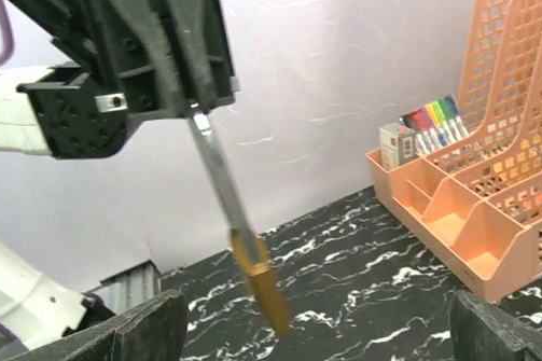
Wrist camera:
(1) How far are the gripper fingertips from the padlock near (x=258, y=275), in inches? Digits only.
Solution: 3.5
